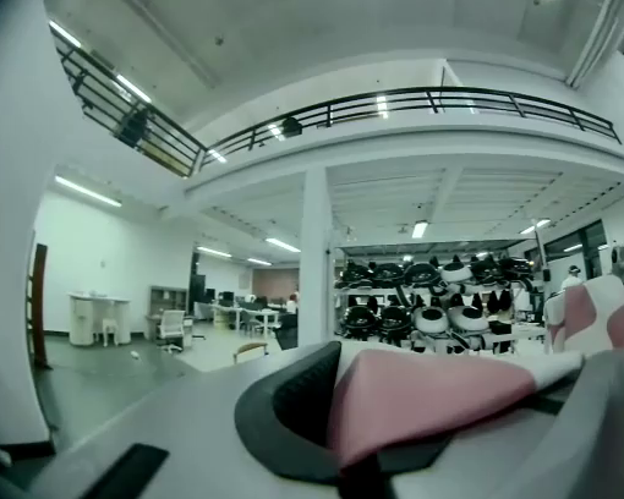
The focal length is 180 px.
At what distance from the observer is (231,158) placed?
2310 mm

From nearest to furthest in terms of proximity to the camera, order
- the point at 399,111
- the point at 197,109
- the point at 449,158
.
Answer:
the point at 449,158 < the point at 399,111 < the point at 197,109

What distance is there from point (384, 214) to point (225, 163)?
273.4 cm

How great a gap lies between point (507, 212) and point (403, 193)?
2364 millimetres

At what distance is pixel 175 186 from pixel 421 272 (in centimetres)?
361.7

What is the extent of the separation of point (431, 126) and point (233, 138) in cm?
306.9

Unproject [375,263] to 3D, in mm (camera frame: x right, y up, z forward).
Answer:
(732, -166, 2070)

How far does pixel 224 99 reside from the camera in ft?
11.42

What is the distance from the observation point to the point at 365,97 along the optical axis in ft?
6.61

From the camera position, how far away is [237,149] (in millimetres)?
2728

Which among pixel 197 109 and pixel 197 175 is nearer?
pixel 197 175

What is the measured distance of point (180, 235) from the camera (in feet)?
12.69

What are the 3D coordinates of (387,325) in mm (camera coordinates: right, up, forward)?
(601, -631, 1363)

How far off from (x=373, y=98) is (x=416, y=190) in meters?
1.44

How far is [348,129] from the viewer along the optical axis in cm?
165.4

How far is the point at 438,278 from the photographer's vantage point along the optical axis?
1.30 metres

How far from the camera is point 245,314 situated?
5.35m

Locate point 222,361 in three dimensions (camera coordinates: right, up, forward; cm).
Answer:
(-174.6, -208.3, 308.9)

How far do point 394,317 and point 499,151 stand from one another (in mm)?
1871

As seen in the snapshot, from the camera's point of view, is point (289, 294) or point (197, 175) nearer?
point (197, 175)

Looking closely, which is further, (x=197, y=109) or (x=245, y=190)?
(x=197, y=109)

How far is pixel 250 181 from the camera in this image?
2.16 meters

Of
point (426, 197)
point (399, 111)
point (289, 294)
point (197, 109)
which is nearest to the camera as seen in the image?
point (399, 111)
